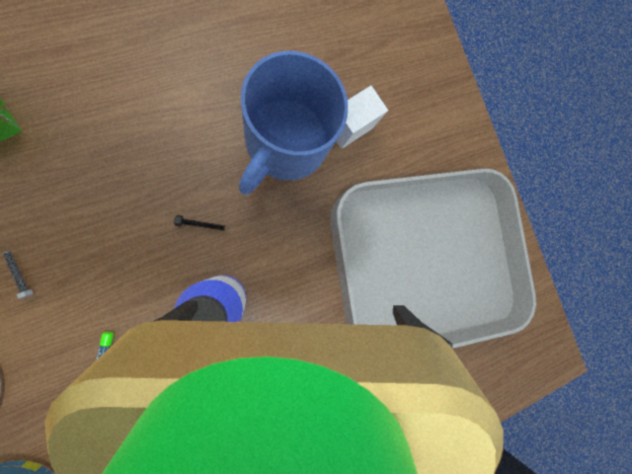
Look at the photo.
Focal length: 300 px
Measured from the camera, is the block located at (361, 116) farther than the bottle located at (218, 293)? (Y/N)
Y
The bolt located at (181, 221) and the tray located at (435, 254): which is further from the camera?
The tray
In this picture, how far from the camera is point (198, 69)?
About 30.4 centimeters
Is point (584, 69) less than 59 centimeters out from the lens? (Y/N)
N
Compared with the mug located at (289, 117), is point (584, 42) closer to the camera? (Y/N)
N
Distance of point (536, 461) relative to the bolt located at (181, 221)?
About 135.9 centimeters
